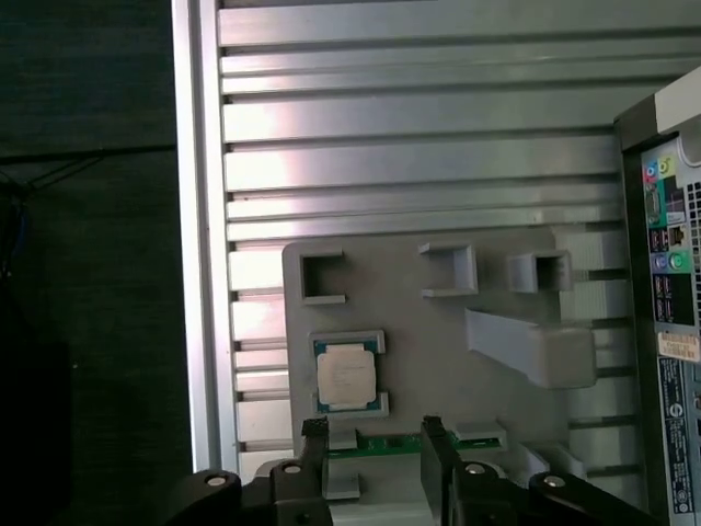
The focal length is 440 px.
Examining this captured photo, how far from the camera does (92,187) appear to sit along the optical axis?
1.196m

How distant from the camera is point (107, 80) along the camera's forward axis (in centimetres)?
121.2

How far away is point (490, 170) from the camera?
1.159 feet

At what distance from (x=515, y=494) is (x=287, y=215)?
0.280 meters

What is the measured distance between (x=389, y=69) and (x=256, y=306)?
22.1cm

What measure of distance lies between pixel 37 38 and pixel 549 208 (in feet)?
4.852

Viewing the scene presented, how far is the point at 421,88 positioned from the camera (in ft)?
1.165

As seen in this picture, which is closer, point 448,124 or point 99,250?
point 448,124

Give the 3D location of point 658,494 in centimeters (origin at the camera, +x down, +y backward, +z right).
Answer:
(17.6, -33.3, 24.0)

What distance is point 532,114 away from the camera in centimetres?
35.5

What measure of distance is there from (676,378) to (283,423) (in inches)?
12.11

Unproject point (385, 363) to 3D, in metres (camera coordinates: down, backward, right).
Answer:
(0.075, -0.341, 0.029)

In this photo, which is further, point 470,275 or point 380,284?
point 380,284

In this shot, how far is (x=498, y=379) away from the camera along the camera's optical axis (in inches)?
13.48

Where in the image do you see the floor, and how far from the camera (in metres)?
[88, 275], 1.184 metres

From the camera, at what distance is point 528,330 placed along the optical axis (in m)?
0.218

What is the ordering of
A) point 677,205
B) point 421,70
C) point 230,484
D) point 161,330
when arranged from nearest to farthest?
point 230,484
point 677,205
point 421,70
point 161,330

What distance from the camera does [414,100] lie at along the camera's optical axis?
1.163 ft
